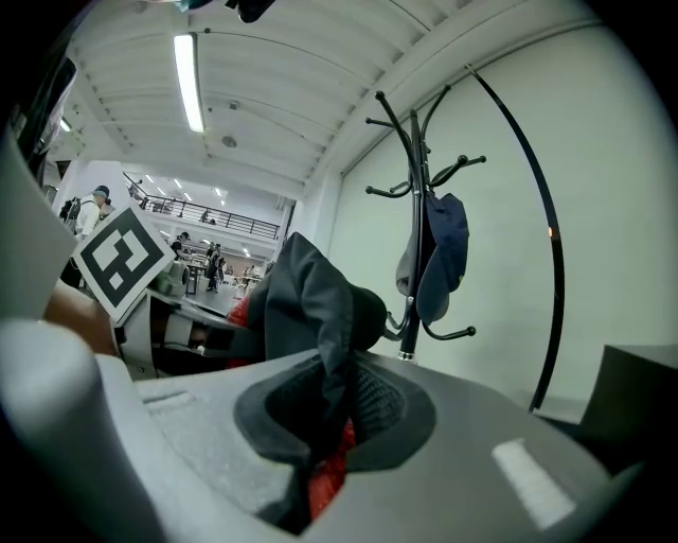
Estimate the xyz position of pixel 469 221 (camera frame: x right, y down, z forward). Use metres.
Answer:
(0.538, -0.203, 0.542)

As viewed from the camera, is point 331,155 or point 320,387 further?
point 331,155

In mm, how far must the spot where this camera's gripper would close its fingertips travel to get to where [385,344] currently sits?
808

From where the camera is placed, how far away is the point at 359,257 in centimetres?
124.6

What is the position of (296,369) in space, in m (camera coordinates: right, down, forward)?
(-0.024, 0.053, 0.076)

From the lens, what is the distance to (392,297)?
0.851 metres

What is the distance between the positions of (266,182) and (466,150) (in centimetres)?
295.2

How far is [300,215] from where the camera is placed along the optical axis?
301.0 centimetres

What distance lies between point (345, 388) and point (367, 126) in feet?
6.216

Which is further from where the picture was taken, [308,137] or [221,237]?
[221,237]

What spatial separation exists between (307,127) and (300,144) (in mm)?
325

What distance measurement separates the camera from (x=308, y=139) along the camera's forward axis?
69.50 inches

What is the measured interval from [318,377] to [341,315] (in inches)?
1.66

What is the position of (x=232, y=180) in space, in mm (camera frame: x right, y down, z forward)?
(-1974, -1636, 2387)

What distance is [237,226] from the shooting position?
18.310 feet

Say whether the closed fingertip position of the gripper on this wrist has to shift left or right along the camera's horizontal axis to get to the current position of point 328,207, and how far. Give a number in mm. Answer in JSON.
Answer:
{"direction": "left", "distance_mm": 130}

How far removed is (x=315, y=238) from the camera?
71.32 inches

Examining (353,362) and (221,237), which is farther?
(221,237)

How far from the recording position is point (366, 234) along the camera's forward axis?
1.232 metres

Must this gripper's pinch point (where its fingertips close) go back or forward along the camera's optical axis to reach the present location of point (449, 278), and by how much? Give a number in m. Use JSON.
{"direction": "forward", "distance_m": 0.137}

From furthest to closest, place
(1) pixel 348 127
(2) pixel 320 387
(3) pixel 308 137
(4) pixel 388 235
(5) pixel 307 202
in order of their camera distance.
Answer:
(5) pixel 307 202 > (3) pixel 308 137 > (1) pixel 348 127 > (4) pixel 388 235 > (2) pixel 320 387

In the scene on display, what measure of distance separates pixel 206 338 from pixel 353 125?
1.916 m

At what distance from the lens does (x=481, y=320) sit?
1.445 feet

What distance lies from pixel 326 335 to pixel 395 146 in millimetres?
1527

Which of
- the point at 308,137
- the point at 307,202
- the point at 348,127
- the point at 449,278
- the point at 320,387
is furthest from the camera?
the point at 307,202

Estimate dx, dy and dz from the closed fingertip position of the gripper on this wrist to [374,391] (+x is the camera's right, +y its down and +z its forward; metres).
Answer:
(0.026, 0.014, -0.032)

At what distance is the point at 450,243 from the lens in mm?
231
